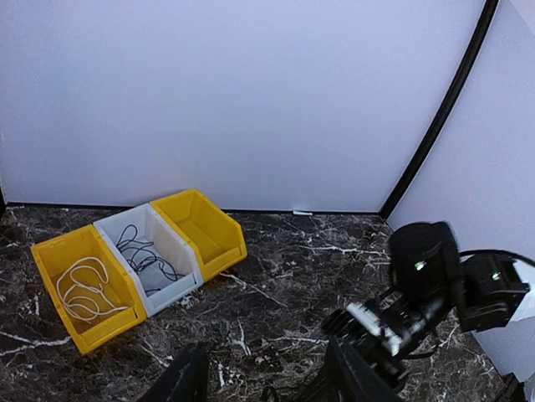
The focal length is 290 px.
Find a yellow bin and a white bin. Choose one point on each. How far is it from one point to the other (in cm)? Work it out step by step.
Yellow bin: pixel (212, 234), depth ≈ 60.3 cm
White bin: pixel (170, 246), depth ≈ 49.7 cm
Difference across the image ≈ 6.3 cm
Depth difference = 60.3 - 49.7 = 10.6 cm
Straight-line distance = √(difference across the image² + depth difference²) = √(6.3² + 10.6²) = 12.3 cm
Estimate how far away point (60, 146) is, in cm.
48.4
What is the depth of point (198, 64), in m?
0.494
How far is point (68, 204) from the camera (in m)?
0.555
